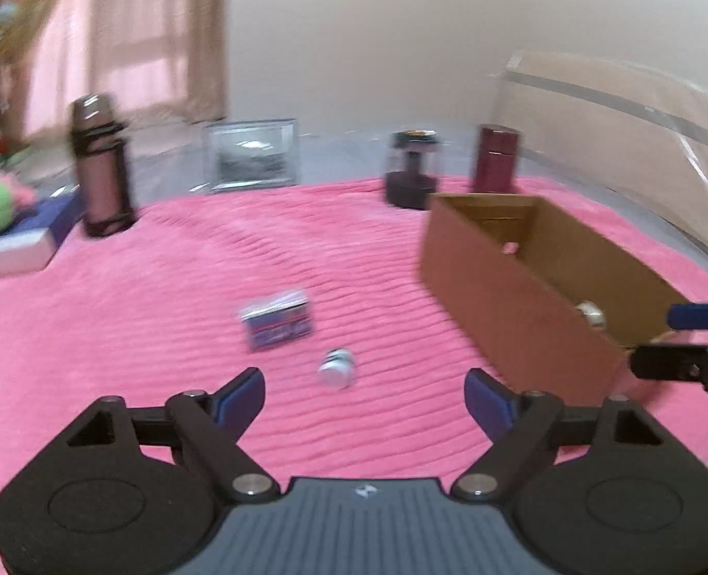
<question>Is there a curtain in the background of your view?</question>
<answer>Yes, there is a curtain at the upper left.</answer>
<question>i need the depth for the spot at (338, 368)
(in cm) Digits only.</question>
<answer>38.5</answer>
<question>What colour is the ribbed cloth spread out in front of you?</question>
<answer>The cloth is pink.</answer>
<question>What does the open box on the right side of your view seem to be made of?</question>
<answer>Brown cardboard</answer>
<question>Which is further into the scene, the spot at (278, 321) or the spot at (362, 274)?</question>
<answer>spot at (362, 274)</answer>
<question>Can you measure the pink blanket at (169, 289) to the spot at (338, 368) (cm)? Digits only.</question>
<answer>30.1</answer>
